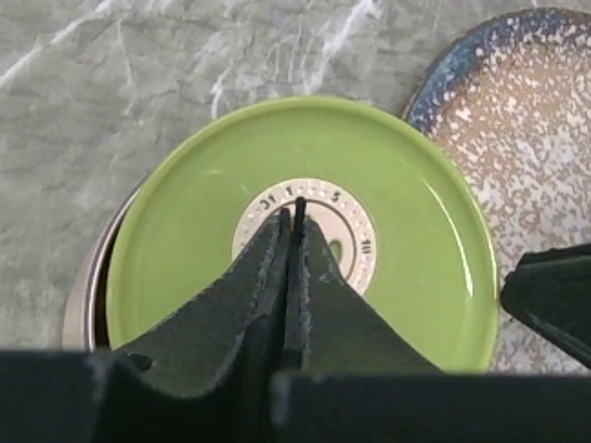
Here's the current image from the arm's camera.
How far sideways must you move the gripper to be aligned with the speckled plate near (x=582, y=135)? Round it.
14 centimetres right

From the tips of the fingers, how far forward along the approach axis is the speckled plate near (x=582, y=135)? Round it.
approx. 16 centimetres

